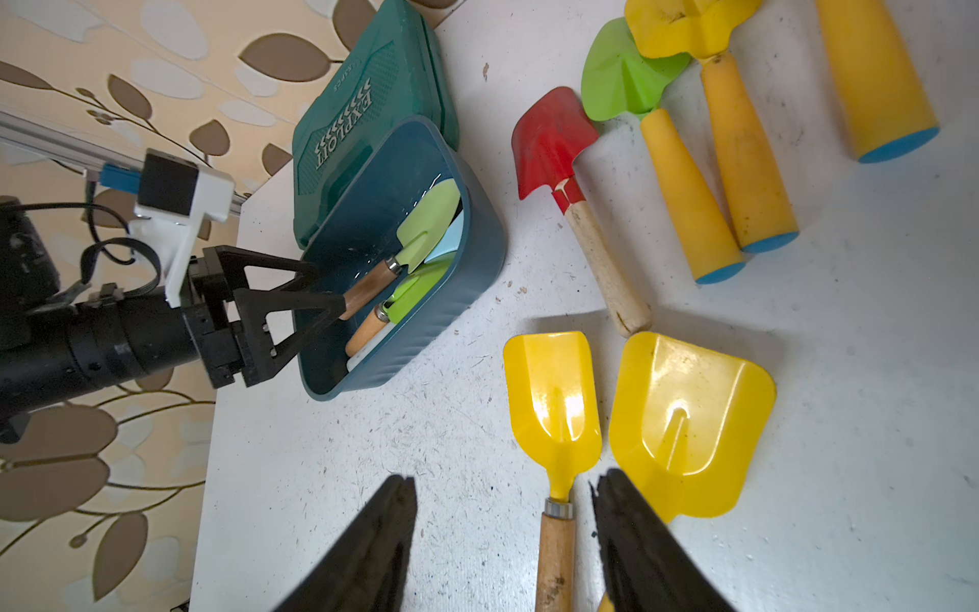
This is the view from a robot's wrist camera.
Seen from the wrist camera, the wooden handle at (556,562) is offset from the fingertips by 35mm to the right.
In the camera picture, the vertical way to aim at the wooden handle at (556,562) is down.
